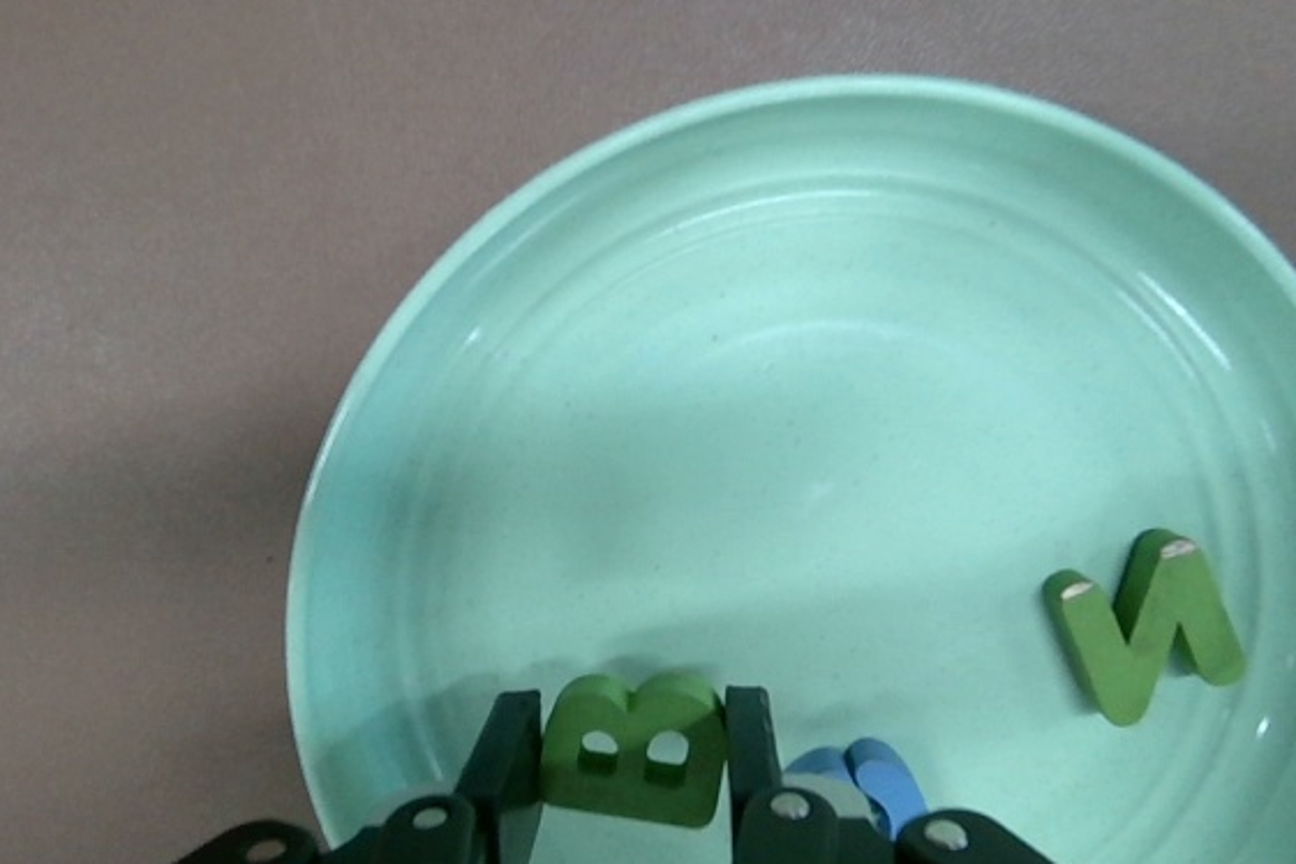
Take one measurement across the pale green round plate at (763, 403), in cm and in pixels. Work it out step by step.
True size ≈ 12.6 cm
Opposite edges: (829, 741), (922, 80)
Size in the image = √((922 - 829)² + (741 - 80)²) = 668 px
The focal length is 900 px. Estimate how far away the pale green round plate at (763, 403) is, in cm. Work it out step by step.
Distance = focal length · true size / size in the image = 900 · 12.6 / 668 = 17.0 cm
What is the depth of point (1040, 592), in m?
0.177
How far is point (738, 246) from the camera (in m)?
0.165
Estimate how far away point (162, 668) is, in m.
0.177
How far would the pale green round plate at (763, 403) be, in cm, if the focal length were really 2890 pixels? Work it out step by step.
Distance = focal length · true size / size in the image = 2890 · 12.6 / 668 = 54.5 cm
